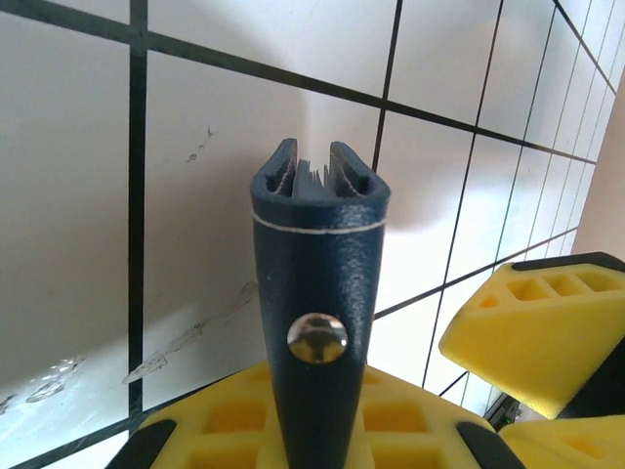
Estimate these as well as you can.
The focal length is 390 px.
For the surface at (569,174) versus the surface at (66,170), closer to the camera is the surface at (66,170).
From where the picture was taken, the surface at (342,126) is about 142mm away.
Between the surface at (603,38) and the surface at (573,412), the lens is nearest to the surface at (573,412).
The vector from the surface at (569,174) to the surface at (537,234) has a length of 113mm.
The distance of the surface at (573,412) from the surface at (66,170) is about 173mm.
From where the picture was taken, the surface at (518,367) is about 124mm away.
The vector from the surface at (342,126) to the surface at (603,38) has a length of 440mm.
